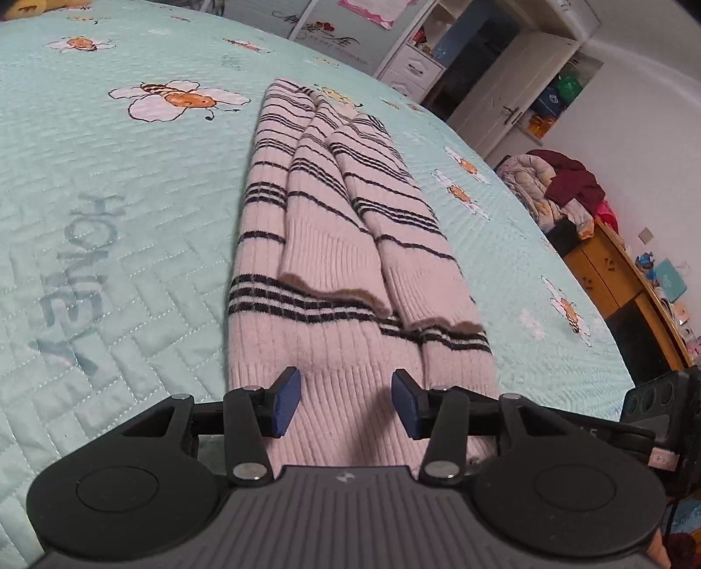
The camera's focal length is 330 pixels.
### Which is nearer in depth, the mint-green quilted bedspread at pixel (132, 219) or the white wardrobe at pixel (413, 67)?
mint-green quilted bedspread

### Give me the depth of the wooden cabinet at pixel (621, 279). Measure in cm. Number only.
110.1

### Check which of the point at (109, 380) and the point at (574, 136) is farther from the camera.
point at (574, 136)

